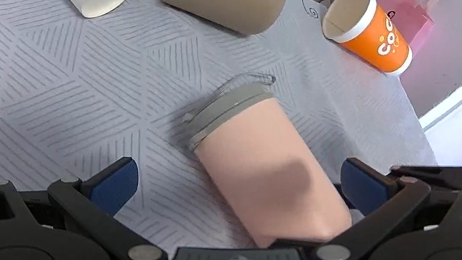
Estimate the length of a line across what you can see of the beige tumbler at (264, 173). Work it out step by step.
Physical span ≈ 5.6 cm
Opposite edges: (226, 199), (306, 146)
Span in the image = √((306 - 226)² + (199 - 146)²) = 96 px
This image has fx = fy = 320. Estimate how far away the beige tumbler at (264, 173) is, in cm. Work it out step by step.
Distance = focal length · physical span / span in the image = 320 · 5.6 / 96 = 18.7 cm
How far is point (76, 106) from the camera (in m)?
0.18
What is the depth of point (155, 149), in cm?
19.7
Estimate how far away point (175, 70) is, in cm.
24.7
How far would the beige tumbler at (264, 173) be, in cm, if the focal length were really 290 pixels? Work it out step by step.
Distance = focal length · physical span / span in the image = 290 · 5.6 / 96 = 16.9 cm
